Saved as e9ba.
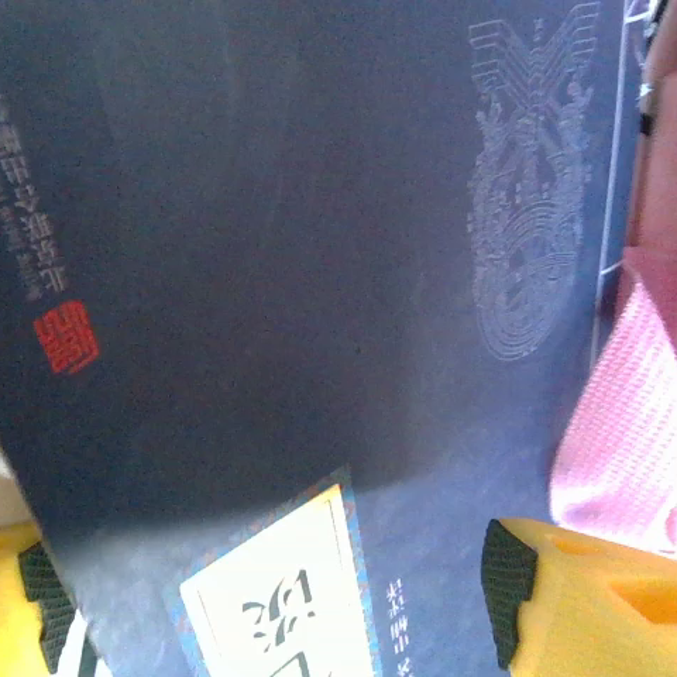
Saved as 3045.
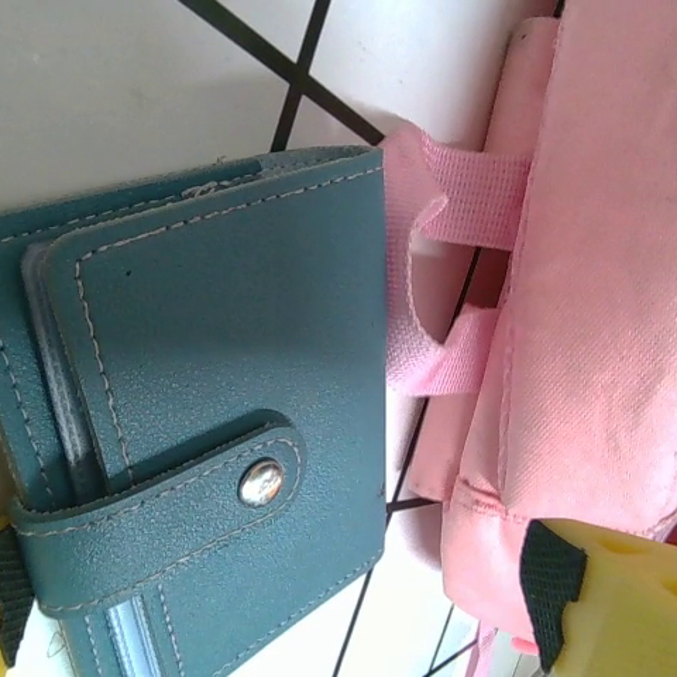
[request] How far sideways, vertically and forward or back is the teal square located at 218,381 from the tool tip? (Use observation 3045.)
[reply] Left by 10 millimeters, up by 26 millimeters, forward by 10 millimeters.
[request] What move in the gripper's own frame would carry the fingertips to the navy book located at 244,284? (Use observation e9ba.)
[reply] Left by 5 millimeters, up by 44 millimeters, forward by 6 millimeters.
